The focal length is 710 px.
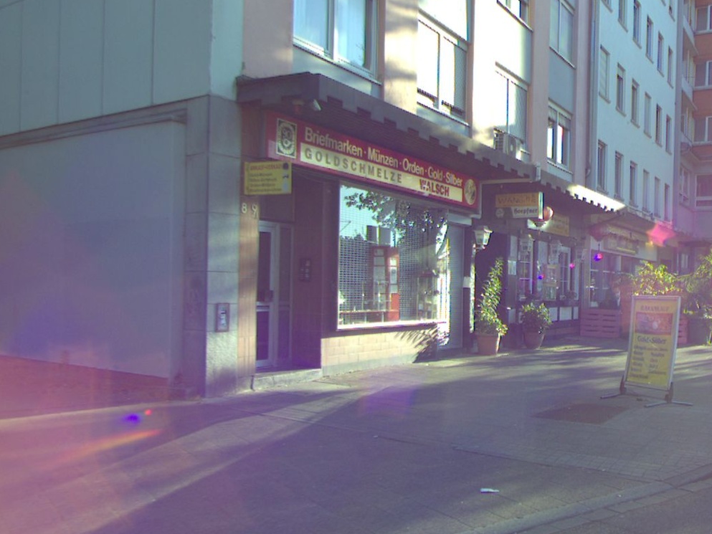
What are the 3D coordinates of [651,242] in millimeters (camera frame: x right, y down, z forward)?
(11880, -976, 27316)

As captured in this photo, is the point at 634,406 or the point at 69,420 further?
the point at 634,406

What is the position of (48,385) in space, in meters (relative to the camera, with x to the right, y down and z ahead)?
(-3.89, 1.49, 9.88)

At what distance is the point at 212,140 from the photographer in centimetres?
920

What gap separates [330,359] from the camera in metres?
11.0

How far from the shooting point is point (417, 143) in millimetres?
11901

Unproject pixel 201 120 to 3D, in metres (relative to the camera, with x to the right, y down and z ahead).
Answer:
(-1.86, -1.73, 9.28)

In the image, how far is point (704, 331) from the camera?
18161mm

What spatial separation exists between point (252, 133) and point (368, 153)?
2.39 m

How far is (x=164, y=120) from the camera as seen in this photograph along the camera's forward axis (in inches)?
372

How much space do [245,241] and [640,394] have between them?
5.71 meters

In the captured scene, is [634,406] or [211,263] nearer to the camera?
[634,406]

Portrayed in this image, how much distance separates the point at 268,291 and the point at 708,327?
13.1 m

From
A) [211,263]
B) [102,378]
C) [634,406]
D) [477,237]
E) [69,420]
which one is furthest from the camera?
[477,237]

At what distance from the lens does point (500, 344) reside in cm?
1594

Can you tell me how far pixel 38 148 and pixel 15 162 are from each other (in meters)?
0.63

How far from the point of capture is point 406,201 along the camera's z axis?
1337 cm

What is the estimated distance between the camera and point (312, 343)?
11.0 m

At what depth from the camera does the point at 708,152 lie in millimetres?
34573

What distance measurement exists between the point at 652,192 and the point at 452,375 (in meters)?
19.9

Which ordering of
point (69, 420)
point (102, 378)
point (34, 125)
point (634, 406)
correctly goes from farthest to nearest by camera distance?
1. point (34, 125)
2. point (102, 378)
3. point (634, 406)
4. point (69, 420)

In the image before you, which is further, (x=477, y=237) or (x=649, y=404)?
(x=477, y=237)

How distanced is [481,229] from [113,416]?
8.64m
